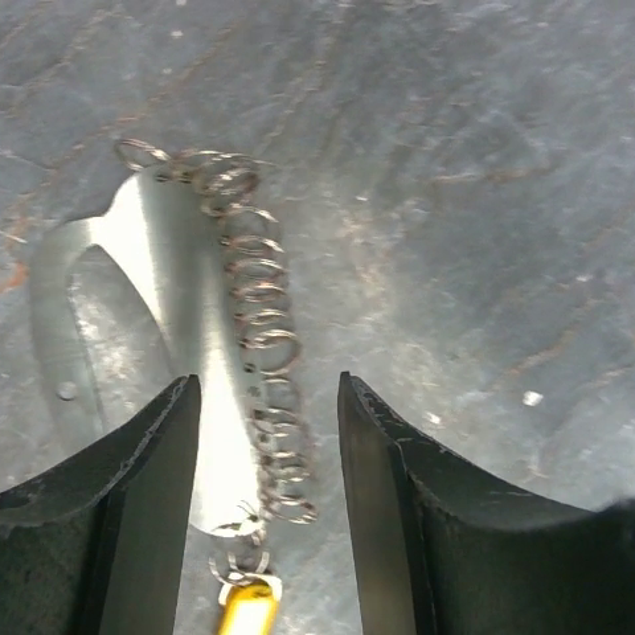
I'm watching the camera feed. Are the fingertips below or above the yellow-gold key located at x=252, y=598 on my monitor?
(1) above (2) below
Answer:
1
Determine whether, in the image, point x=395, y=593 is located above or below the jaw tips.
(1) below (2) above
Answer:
1
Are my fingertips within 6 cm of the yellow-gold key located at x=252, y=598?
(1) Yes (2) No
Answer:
2
